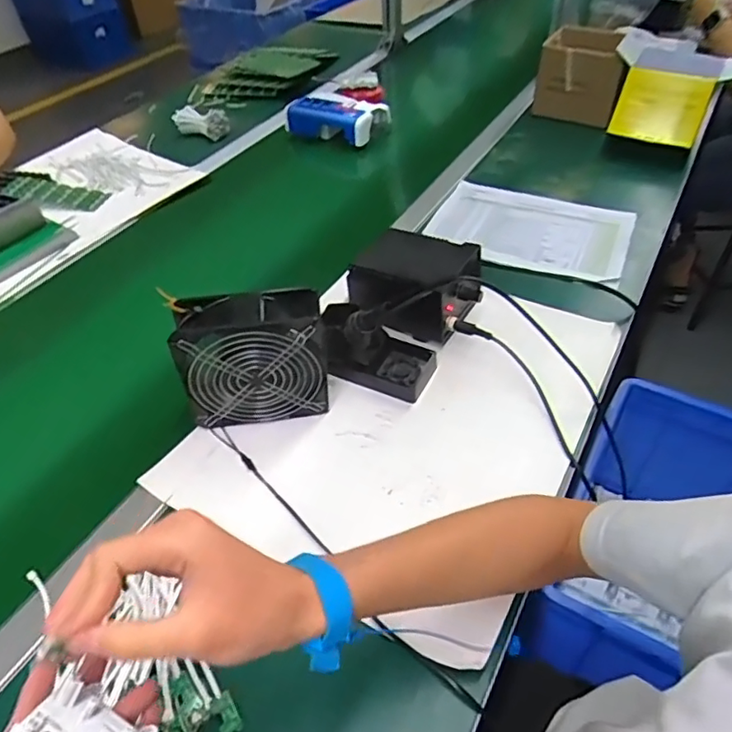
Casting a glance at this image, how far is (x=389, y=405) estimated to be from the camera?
2.160 ft

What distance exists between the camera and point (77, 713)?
0.988 feet

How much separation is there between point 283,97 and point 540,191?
0.65 meters

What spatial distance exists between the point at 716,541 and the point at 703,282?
1.41m

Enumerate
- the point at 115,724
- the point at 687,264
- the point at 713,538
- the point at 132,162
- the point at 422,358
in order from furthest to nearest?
the point at 687,264 → the point at 132,162 → the point at 422,358 → the point at 713,538 → the point at 115,724

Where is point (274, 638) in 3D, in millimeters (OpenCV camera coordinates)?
(-50, 149, 310)

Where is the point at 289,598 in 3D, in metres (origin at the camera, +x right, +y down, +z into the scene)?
(-0.043, 0.131, 0.318)

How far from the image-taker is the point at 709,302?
56.05 inches

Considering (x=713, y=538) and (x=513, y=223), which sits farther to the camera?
(x=513, y=223)

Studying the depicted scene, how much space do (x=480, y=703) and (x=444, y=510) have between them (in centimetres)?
17.3

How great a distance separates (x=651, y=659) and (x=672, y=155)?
75.2 cm

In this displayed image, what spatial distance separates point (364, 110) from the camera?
42.60 inches

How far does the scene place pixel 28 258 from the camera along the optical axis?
0.89m

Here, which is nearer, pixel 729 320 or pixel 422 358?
pixel 422 358

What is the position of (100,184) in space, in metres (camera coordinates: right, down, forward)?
(-0.478, -0.327, 1.018)

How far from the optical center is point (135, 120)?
1330mm

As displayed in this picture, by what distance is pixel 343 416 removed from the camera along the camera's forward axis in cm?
65.2

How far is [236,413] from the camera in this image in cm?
62.5

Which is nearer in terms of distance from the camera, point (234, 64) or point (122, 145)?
point (122, 145)

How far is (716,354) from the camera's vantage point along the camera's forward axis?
59.24 inches

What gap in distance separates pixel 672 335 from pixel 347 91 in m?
1.03

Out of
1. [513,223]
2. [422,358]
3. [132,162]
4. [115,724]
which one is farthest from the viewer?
[132,162]

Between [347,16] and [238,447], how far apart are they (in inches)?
54.70
